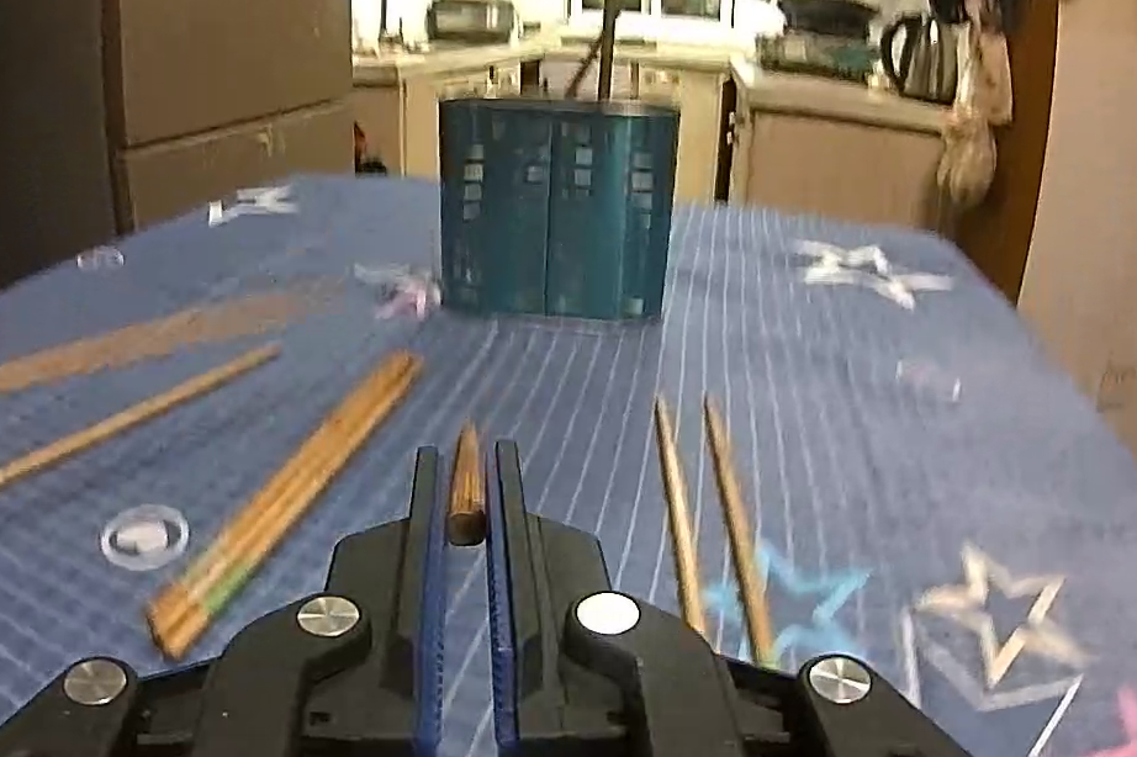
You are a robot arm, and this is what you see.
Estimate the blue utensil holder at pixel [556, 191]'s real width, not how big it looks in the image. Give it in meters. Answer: 0.144 m.
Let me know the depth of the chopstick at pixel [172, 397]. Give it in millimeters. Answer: 375 mm.
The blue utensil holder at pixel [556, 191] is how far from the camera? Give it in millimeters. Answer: 451 mm.
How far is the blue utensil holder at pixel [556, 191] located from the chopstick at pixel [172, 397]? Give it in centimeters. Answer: 24.9 cm.
